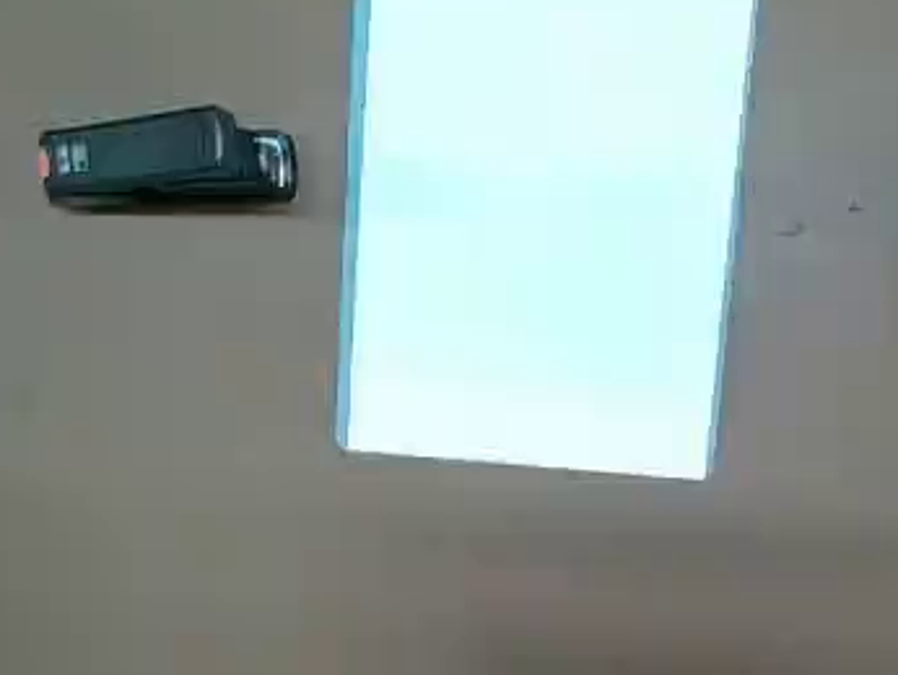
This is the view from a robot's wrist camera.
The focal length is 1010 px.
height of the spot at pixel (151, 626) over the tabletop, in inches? 0.0 in
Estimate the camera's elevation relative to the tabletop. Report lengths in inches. 23.0 in
